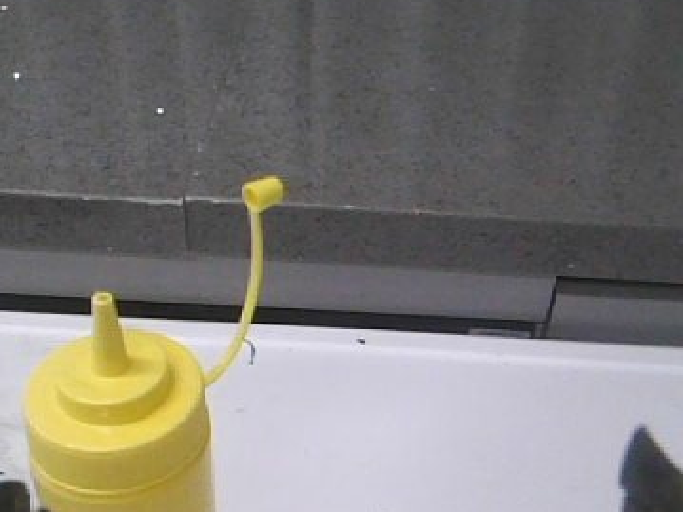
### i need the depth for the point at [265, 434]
51.8 cm

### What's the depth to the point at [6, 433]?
51.1 cm

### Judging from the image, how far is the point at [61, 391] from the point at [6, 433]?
24.0 cm

